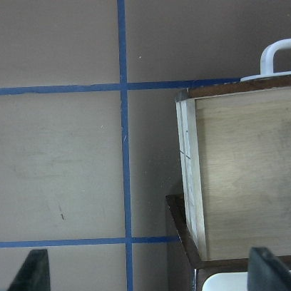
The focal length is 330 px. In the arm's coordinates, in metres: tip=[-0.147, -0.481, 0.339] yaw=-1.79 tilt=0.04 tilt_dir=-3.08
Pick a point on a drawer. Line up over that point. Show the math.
Drawer: pixel (262, 172)
Spot straight below the gripper: (135, 140)
Error right in the picture ≈ 0.139 m
Error up in the picture ≈ -0.017 m
Picture right, in the arm's axes = (cos(yaw), sin(yaw)) = (cos(-1.79), sin(-1.79)) = (-0.217, -0.976)
Picture up, in the arm's axes = (-sin(yaw), cos(yaw)) = (0.976, -0.217)
Move = error right × picture right + error up × picture up = 0.139 × (-0.217, -0.976) + (-0.017) × (0.976, -0.217) = (-0.047, -0.132) m
Target = tip + move = (-0.147, -0.481) + (-0.047, -0.132) = (-0.194, -0.613) m
Length of the move = √((-0.047)² + (-0.132)²) = 0.140 m
Lined up already (within 0.02 m)? 0.140 ≥ 0.02, so no
